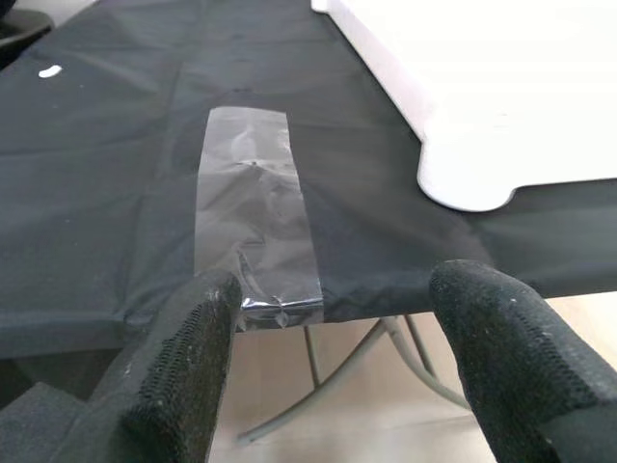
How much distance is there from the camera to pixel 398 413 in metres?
0.789

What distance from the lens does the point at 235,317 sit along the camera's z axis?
0.095 m

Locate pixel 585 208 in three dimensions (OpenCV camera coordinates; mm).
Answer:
(157, -13, 217)

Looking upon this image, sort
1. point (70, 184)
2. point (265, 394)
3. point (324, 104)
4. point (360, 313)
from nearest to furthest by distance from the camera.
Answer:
point (360, 313), point (70, 184), point (324, 104), point (265, 394)

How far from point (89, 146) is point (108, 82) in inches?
4.65

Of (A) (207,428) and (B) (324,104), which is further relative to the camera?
(B) (324,104)

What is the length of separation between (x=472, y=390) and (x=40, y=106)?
14.85 inches

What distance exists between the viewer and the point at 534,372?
6.3 centimetres

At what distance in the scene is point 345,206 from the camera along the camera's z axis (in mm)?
221

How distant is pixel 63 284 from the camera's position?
7.18 inches

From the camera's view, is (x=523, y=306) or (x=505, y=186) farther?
(x=505, y=186)

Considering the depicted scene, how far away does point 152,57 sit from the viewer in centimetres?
40.8

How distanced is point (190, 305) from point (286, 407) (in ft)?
2.567

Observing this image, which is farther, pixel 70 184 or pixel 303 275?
pixel 70 184

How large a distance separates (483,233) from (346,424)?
68.7 centimetres

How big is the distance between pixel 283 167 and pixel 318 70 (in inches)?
6.72

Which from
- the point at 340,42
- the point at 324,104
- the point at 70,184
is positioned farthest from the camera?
the point at 340,42

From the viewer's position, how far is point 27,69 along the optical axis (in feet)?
1.251

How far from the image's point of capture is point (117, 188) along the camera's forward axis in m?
0.236

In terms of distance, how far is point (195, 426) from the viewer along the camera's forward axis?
0.220 ft

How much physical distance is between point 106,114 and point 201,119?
0.080 m

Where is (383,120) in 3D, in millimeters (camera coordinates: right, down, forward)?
(57, -85, 298)

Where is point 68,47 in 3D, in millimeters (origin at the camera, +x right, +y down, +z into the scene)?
(-271, -207, 436)
